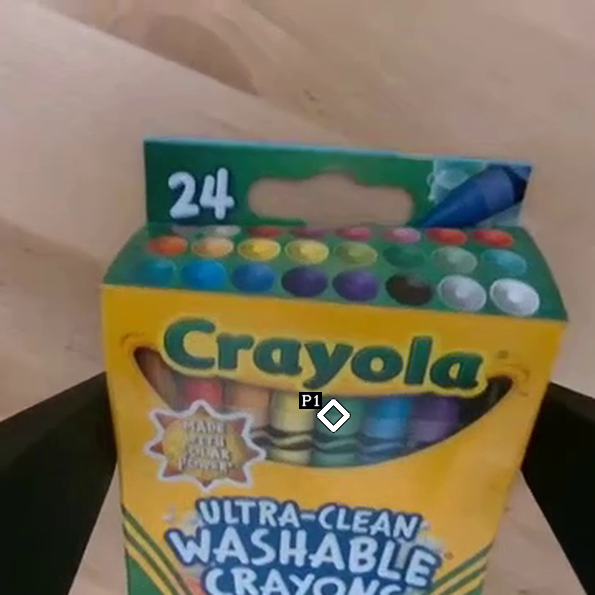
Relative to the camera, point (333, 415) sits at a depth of 3.6 inches.
